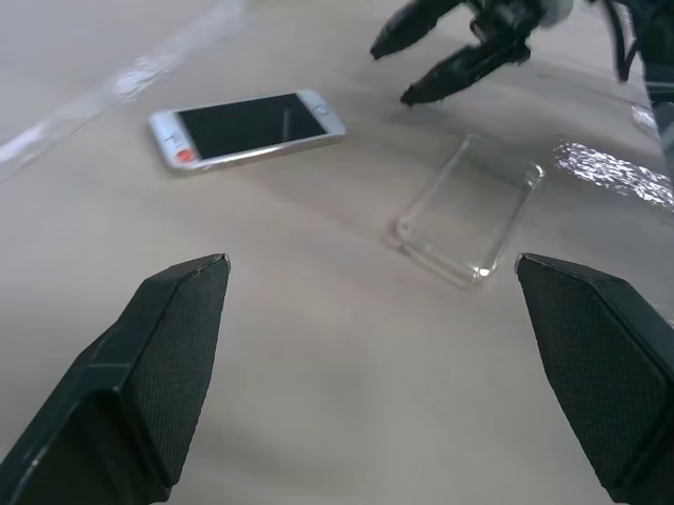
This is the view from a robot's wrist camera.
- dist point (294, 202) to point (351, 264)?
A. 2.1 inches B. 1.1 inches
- A
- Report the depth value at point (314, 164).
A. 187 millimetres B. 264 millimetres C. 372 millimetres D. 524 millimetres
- B
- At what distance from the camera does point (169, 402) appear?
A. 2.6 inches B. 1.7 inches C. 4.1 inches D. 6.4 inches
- A
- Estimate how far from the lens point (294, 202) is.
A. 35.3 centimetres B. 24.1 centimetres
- B
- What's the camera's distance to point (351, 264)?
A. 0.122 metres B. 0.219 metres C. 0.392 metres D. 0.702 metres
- B
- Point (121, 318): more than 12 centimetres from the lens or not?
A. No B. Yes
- A
